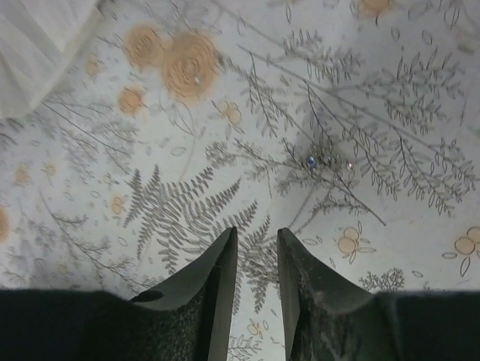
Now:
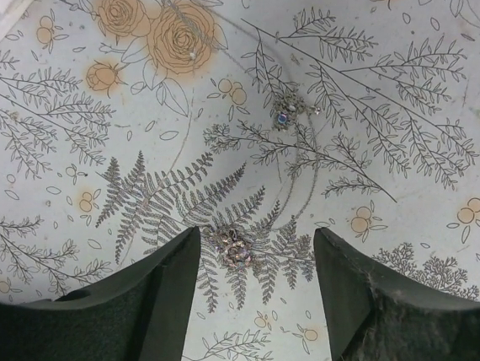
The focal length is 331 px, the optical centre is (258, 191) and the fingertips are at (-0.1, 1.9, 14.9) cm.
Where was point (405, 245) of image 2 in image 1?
[395, 272]
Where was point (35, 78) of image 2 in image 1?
[84, 103]
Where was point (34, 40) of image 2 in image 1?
[85, 72]
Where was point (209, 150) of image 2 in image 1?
[210, 165]
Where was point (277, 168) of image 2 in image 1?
[268, 184]
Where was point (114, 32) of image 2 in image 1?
[138, 63]
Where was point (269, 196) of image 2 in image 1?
[260, 211]
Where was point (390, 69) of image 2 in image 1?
[378, 87]
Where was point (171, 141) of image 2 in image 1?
[180, 156]
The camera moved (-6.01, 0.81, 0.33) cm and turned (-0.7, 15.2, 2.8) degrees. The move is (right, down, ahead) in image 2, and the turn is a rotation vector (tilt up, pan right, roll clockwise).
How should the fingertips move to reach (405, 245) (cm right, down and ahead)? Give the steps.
In image 1: (395, 272)
Lens distortion: small
Without the rotation = (395, 272) rotated by (0.7, -15.2, -2.8) degrees = (303, 258)
Shift in x = 303 - 405 = -102 px
Pixels from centre = 303 - 258 = 45 px
Depth = (focal length × move right - pixels from centre × move ahead) / shift = (331 × (-6.01) - 45 × 0.33) / (-102) = (-1989.31 - 14.85) / (-102) = -2004.16 / (-102) = 19.6 cm
Right of the camera = (x - centre x) × depth / focal length = (405 - 258) × 19.6 / 331 = 8.7 cm
Down from the camera = (y - centre y) × depth / focal length = (245 - 191) × 19.6 / 331 = 3.2 cm
From the fingertips = (right, down, depth) - fingertips = (8.7, 3.2, 19.6) - (-0.1, 1.9, 14.9) = (8.8, 1.3, 4.7) cm
Would closing now pinch that exact spot? no
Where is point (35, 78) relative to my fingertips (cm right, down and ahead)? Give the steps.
In image 1: (84, 103)
Lens distortion: small
Without the rotation = (84, 103) rotated by (0.7, -15.2, -2.8) degrees = (-57, 92)
Shift in x = -57 - 35 = -92 px
Pixels from centre = -57 - 258 = -315 px
Depth = (focal length × move right - pixels from centre × move ahead) / shift = (331 × (-6.01) - (-315) × 0.33) / (-92) = (-1989.31 - (-103.95)) / (-92) = -1885.36 / (-92) = 20.5 cm
Right of the camera ≈ -14.0 cm
Down from the camera ≈ -7.1 cm
From the fingertips = (right, down, depth) - fingertips = (-14.0, -7.1, 20.5) - (-0.1, 1.9, 14.9) = (-13.9, -9.0, 5.6) cm
Would closing now pinch that exact spot? no
